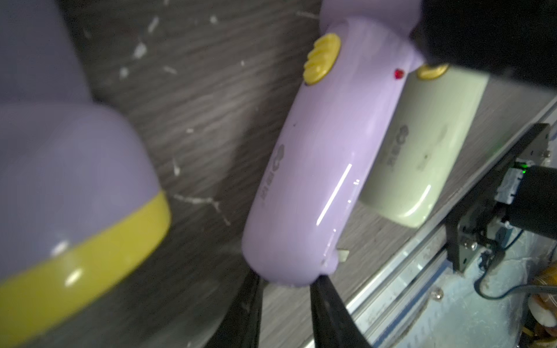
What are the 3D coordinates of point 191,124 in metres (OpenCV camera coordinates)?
(-0.032, -0.017, 0.071)

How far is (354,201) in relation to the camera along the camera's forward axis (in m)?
0.073

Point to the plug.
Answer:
(344, 253)

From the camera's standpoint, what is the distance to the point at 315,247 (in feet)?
0.226

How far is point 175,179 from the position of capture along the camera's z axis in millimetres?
73

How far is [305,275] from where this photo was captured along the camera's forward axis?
7.1 cm

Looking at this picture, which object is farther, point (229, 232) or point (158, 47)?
point (229, 232)

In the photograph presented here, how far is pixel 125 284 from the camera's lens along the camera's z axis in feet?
0.244

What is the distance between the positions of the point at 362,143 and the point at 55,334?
11.8cm

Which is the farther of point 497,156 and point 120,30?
point 497,156

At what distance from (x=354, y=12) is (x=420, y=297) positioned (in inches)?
8.99

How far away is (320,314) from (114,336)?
0.078 m

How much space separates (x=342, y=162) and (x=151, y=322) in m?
0.095

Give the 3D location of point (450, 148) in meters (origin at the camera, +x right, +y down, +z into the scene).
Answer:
(0.081, -0.011, 0.089)

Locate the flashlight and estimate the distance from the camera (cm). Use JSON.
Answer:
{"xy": [316, 165], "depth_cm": 6.5}

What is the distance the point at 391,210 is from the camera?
94 mm

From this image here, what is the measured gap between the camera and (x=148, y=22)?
0.060 m

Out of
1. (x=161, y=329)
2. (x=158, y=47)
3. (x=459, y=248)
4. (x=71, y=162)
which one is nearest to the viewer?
(x=71, y=162)

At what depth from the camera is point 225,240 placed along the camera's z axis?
0.088m
